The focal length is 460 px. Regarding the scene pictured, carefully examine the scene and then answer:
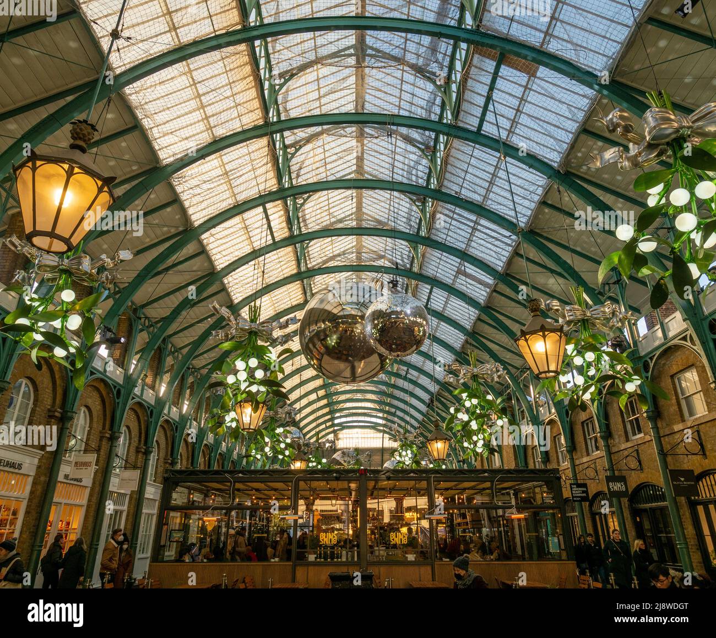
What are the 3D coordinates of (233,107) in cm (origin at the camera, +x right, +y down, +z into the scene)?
(-345, -588, 1284)

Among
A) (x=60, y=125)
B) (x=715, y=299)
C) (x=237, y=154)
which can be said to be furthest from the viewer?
(x=237, y=154)

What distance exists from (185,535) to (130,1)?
13284 millimetres

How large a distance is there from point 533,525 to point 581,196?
10300 mm

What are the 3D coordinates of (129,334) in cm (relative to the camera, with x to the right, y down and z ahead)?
(-856, 58, 1731)

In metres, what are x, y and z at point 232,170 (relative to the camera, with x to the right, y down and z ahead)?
(-4.04, -4.76, 14.82)

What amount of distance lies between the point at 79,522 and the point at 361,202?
15.5m

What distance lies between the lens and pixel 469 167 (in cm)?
1522

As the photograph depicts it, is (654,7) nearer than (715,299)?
Yes

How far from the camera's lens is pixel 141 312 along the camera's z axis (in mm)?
17578

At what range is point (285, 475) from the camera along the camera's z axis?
13.1 m

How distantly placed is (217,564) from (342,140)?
537 inches

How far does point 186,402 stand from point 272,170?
1399cm

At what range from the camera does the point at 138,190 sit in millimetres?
11891

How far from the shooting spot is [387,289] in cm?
345

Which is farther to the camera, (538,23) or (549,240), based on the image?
(549,240)

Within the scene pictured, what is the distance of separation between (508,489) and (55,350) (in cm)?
1505

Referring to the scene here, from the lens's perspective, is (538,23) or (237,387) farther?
(538,23)

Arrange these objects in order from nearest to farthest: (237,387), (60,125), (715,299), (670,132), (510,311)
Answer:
(670,132) → (237,387) → (60,125) → (715,299) → (510,311)

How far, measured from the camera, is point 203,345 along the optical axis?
22.6 meters

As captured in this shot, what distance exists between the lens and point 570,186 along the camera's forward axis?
39.7 feet

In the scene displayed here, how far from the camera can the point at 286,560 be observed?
1221 cm

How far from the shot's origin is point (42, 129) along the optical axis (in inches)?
356
